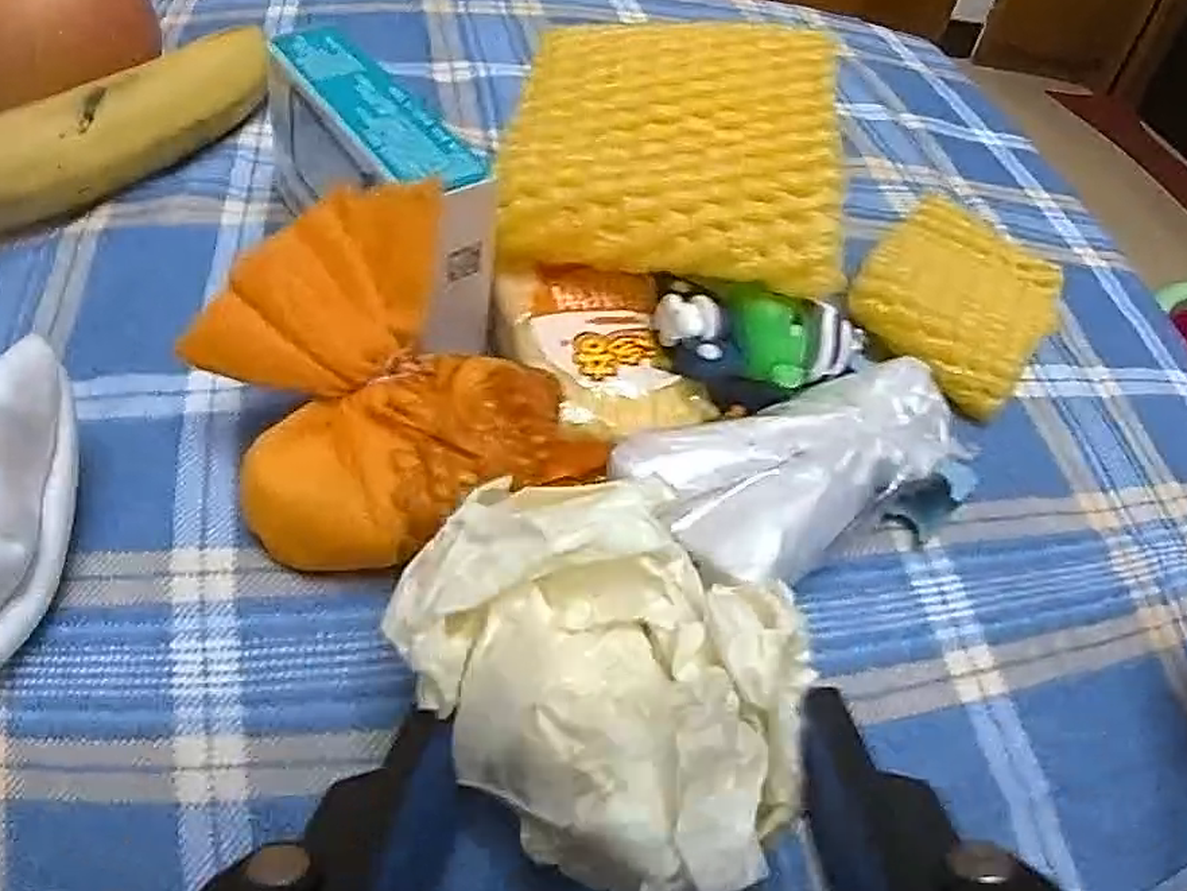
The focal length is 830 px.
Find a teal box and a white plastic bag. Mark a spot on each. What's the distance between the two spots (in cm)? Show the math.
Teal box: at (368, 123), depth: about 15.2 cm
White plastic bag: at (786, 467), depth: about 14.7 cm
Difference in the image plane: about 10.9 cm
Depth difference = 15.2 - 14.7 = 0.5 cm
Distance = sqrt(difference in the image plane^2 + depth difference^2) = sqrt(10.9^2 + 0.5^2) = 10.9 cm
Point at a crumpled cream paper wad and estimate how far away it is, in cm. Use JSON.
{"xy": [604, 669], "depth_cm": 10.2}
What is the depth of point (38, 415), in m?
0.120
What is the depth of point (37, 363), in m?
0.120
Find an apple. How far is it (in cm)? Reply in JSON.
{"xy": [45, 28], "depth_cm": 16.6}
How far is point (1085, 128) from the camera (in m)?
2.064
